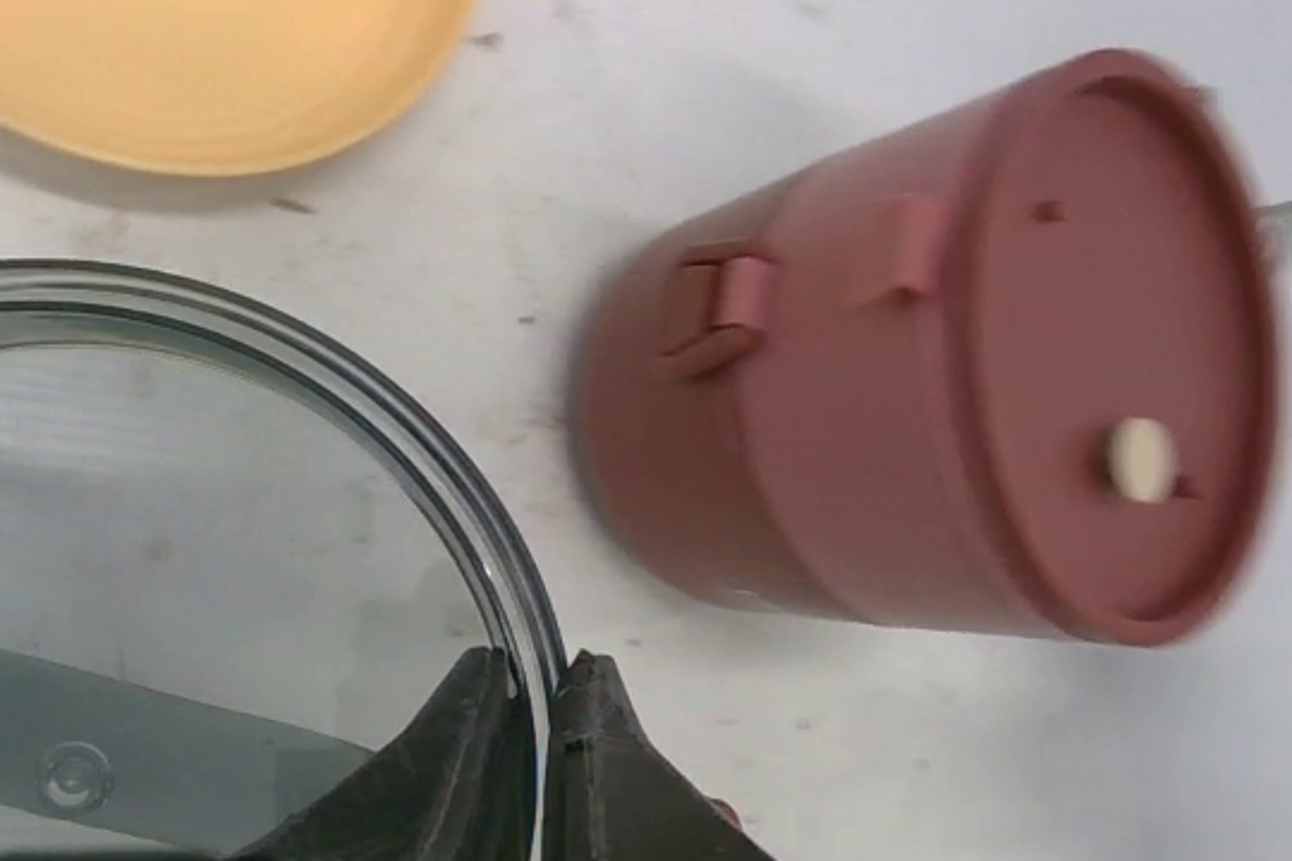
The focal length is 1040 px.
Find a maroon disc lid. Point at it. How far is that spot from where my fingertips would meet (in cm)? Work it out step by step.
Where the fingertips would meet: pixel (544, 673), depth ≈ 14.9 cm
Maroon disc lid: pixel (1118, 316), depth ≈ 26.1 cm
Ahead = object depth − fingertip depth = 26.1 − 14.9 = 11.2 cm
Right of the fingertips ≈ 14.2 cm
Down from the fingertips ≈ -7.8 cm
Distance = √(ahead² + right² + down²) = √(11.2² + 14.2² + (-7.8)²) = 19.7 cm
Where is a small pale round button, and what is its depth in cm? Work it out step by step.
Pixel: (1140, 441)
Opposite edges: (1142, 419), (1142, 501)
Apparent size = 501 − 419 = 82 px
Physical size ≈ 2.0 cm
Depth = focal length × physical size / apparent size = 1040 × 2.0 / 82 = 25.4 cm
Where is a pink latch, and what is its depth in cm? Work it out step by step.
Pixel: (723, 278)
Opposite edges: (707, 373), (728, 244)
Apparent size = √((728 − 707)² + (373 − 244)²) = 131 px
Physical size ≈ 3.5 cm
Depth = focal length × physical size / apparent size = 1040 × 3.5 / 131 = 27.8 cm
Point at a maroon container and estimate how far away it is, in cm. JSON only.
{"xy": [927, 386], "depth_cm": 22.5}
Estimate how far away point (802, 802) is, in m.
0.42
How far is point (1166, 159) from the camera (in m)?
0.27
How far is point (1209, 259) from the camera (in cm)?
28.4
